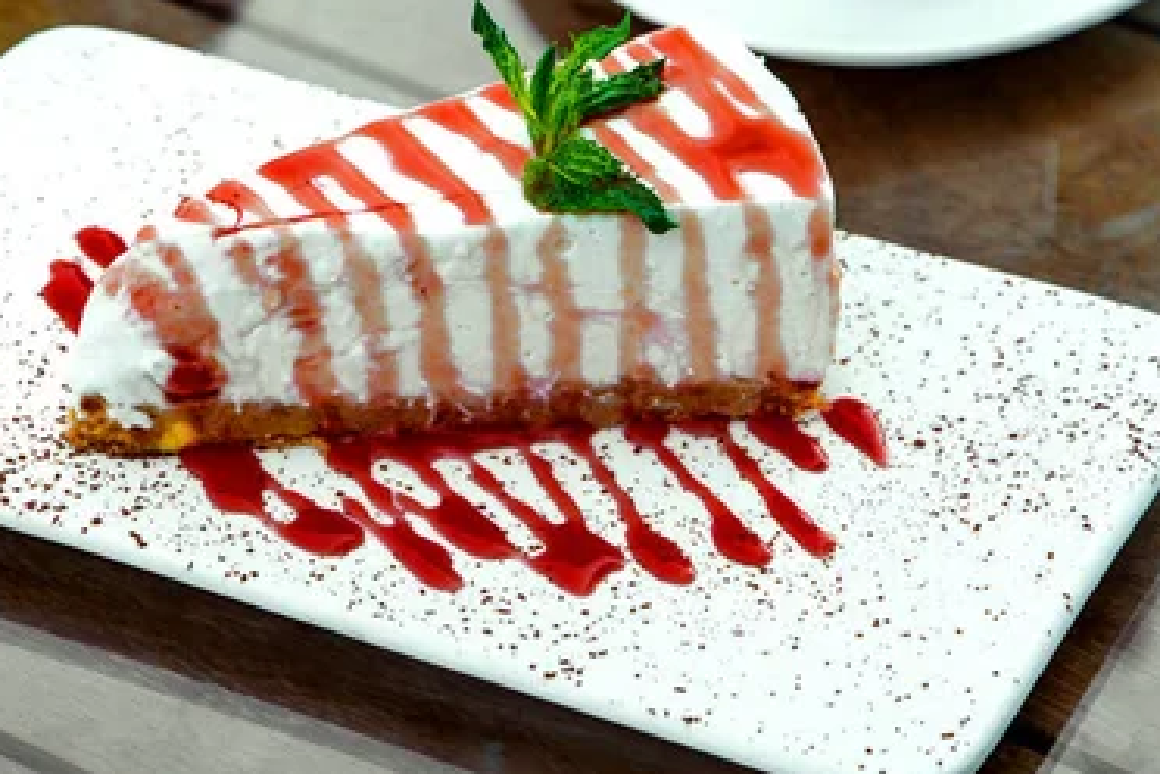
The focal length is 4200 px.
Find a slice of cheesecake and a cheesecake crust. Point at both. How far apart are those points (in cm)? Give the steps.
Slice of cheesecake: at (481, 273), depth: about 65.1 cm
Cheesecake crust: at (428, 416), depth: about 65.8 cm
Offset in the image plane: about 2.4 cm
Depth offset = 65.8 - 65.1 = 0.7 cm
Total distance = sqrt(offset in the image plane^2 + depth offset^2) = sqrt(2.4^2 + 0.7^2) = 2.5 cm
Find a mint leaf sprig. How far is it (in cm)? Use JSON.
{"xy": [562, 117], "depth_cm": 65.0}
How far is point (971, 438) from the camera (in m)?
0.644
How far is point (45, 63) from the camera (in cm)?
72.3
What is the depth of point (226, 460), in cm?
64.8
